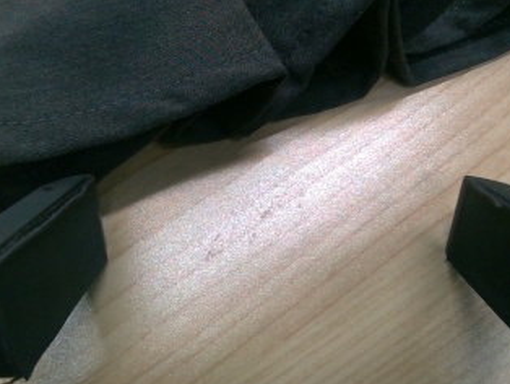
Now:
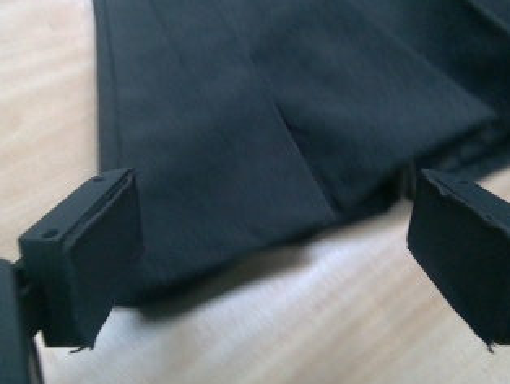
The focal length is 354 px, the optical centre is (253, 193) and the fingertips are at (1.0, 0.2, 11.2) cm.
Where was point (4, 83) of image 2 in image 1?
out of view
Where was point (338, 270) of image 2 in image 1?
[297, 164]
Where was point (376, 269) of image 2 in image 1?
[349, 162]
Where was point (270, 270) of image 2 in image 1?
[202, 168]
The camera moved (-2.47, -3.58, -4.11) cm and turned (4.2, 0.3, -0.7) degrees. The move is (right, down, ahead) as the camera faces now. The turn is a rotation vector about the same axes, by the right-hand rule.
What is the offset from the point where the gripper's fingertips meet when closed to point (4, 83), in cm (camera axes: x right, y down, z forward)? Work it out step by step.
Match in image 1: out of view, so can't triangulate
Depth ≈ 19.5 cm
Right of the camera ≈ -13.9 cm
Down from the camera ≈ -6.1 cm
Offset = (right, down, depth) - fingertips = (-13.9, -6.1, 19.5) - (1.0, 0.2, 11.2) = (-14.9, -6.3, 8.3) cm
Would closing now pinch that exact spot? no
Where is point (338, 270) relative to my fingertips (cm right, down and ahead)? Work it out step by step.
Match in image 1: (297, 164)
Lens distortion: small
Corrected for the turn = (297, 164) rotated by (-4.2, -0.3, 0.7) degrees = (295, 191)
Parallax in y = 191 - 270 = -79 px
Pixels from centre = 191 - 193 = -2 px
Depth = (focal length × move down - pixels from centre × move ahead) / parallax = (354 × (-3.58) - (-2) × (-4.11)) / (-79) = (-1267.32 - 8.22) / (-79) = -1275.54 / (-79) = 16.1 cm
Right of the camera = (x - centre x) × depth / focal length = (338 - 253) × 16.1 / 354 = 3.9 cm
Down from the camera = (y - centre y) × depth / focal length = (270 - 193) × 16.1 / 354 = 3.5 cm
Offset = (right, down, depth) - fingertips = (3.9, 3.5, 16.1) - (1.0, 0.2, 11.2) = (2.9, 3.3, 4.9) cm
Would closing now pinch that exact spot? no
